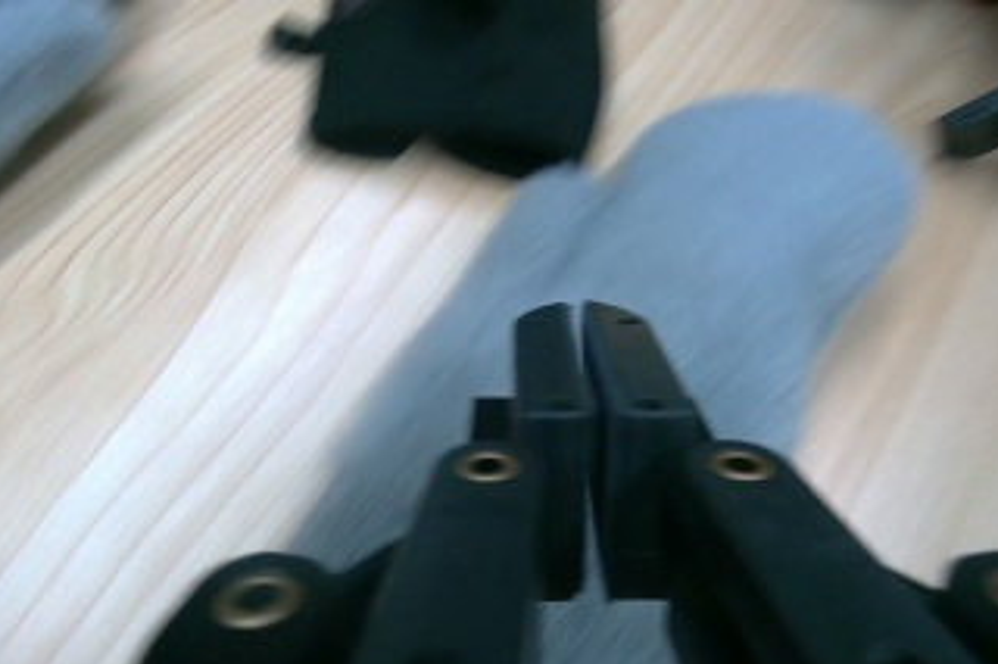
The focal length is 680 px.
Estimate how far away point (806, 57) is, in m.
0.26
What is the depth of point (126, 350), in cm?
17.0
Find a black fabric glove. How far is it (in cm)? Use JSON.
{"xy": [472, 73], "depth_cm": 20.2}
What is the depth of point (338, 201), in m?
0.20
